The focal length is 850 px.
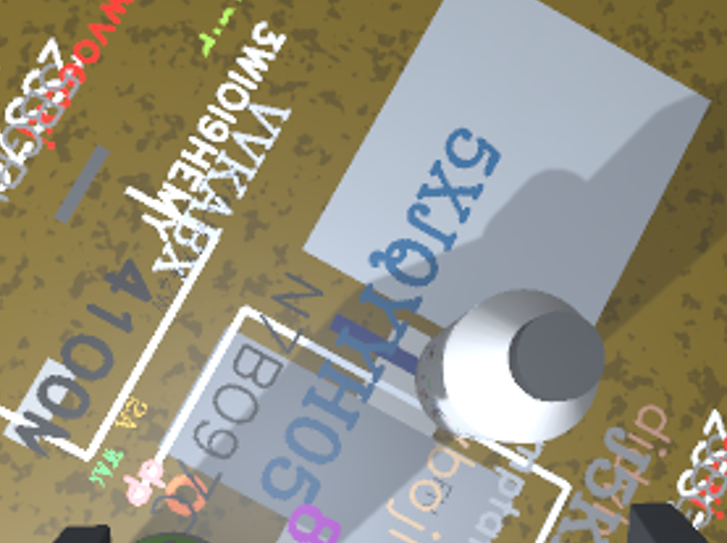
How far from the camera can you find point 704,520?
42.4 centimetres

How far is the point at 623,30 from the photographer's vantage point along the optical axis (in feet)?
1.54

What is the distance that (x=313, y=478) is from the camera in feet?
1.37

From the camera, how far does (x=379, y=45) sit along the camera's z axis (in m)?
0.46

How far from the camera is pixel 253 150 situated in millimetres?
445

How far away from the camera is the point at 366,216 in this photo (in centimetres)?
44.2

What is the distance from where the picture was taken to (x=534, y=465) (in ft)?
1.39
